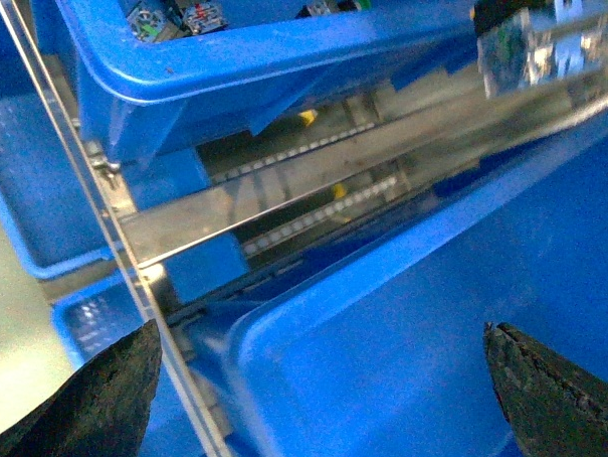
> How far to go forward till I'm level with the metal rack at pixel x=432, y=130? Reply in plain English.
Moving straight along its axis, the tool tip reaches the level of the metal rack at pixel x=432, y=130 after 15.2in.
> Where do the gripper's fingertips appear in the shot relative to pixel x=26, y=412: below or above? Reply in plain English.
In the shot, the gripper's fingertips are above pixel x=26, y=412.
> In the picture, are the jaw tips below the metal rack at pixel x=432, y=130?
Yes.
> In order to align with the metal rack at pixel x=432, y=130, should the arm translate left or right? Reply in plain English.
The lateral correction needed for the metal rack at pixel x=432, y=130 is to the right.
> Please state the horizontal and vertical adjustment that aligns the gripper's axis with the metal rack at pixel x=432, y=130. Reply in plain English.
The sideways and vertical offset from the gripper's axis to the metal rack at pixel x=432, y=130 is 6.2in to the right and 1.7in down.
